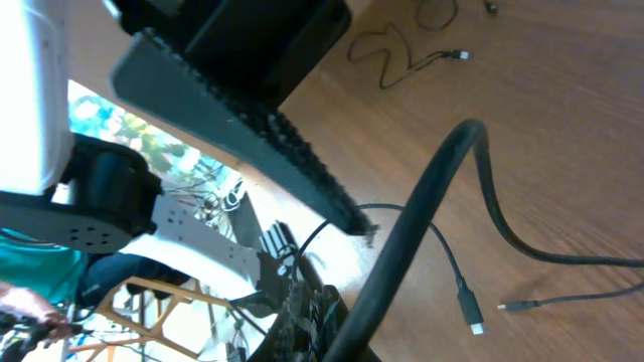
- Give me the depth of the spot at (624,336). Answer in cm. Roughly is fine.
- 32 cm
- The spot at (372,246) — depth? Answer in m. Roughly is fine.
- 0.56 m
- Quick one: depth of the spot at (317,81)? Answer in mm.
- 911 mm
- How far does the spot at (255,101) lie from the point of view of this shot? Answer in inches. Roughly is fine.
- 5 in
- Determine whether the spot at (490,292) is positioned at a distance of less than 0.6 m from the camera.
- Yes
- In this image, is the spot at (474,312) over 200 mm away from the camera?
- Yes
